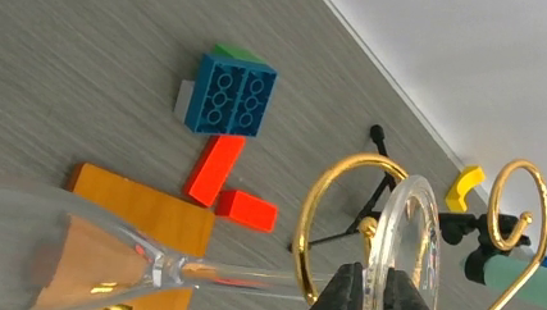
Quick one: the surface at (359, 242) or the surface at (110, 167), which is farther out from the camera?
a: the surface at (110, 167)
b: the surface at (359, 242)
b
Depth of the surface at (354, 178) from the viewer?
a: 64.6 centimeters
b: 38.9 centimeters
a
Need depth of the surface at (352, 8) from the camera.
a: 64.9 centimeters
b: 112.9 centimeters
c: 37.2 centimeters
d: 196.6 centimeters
a
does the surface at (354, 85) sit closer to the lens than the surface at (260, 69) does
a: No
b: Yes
a
